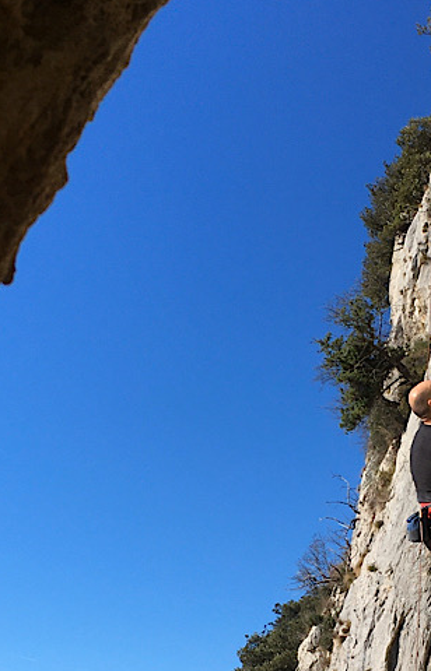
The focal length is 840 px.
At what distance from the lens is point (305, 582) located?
2657cm

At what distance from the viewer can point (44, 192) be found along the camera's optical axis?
9.31 feet

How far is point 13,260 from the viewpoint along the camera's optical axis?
2.79 metres

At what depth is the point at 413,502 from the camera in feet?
48.8

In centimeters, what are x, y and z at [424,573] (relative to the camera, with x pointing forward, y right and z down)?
(1415, 370, 420)

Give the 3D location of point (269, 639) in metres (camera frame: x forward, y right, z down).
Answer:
(30.14, 2.03, 11.49)

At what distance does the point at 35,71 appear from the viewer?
269 centimetres

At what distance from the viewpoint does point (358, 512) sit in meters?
20.7

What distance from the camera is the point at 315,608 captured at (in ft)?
94.9

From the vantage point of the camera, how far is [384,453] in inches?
785

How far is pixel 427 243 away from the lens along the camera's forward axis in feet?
64.0

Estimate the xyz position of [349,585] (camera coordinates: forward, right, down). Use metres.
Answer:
(18.79, 3.13, 5.83)
